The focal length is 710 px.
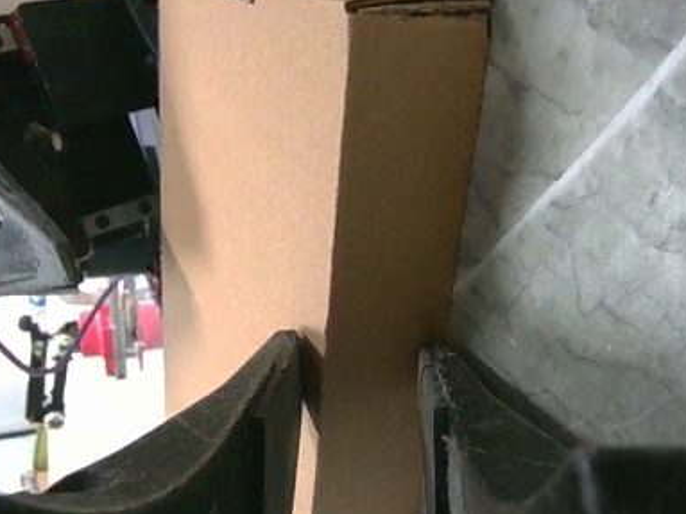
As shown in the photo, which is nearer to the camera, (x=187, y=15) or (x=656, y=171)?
(x=656, y=171)

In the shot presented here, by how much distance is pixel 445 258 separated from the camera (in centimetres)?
14.1

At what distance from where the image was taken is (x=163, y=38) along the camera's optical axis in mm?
221

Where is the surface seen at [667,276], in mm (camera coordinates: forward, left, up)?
(90, -43, -3)

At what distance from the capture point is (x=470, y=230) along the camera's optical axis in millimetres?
137

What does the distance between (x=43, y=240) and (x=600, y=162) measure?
6.61 inches

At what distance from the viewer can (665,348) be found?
91 millimetres

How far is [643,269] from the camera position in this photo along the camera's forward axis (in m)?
0.094

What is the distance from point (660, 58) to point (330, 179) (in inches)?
2.28

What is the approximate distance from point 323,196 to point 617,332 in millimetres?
56

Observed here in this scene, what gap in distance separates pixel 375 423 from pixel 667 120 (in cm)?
8.8

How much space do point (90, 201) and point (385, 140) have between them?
0.195 m

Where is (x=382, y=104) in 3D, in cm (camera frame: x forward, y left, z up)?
(12.0, -0.7, 2.6)

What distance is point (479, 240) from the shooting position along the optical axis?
135mm

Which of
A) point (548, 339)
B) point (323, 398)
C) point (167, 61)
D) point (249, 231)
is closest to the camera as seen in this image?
point (548, 339)

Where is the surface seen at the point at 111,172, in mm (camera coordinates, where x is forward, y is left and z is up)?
(291, 92, 34)

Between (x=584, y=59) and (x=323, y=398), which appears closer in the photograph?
(x=584, y=59)

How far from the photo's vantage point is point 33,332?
153.1cm

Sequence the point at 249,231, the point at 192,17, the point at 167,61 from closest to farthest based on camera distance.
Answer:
the point at 249,231, the point at 192,17, the point at 167,61

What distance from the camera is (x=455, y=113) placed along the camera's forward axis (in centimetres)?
12.8

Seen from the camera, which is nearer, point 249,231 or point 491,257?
point 491,257

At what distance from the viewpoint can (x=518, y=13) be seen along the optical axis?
0.384 ft

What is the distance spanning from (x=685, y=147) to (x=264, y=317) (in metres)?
0.105
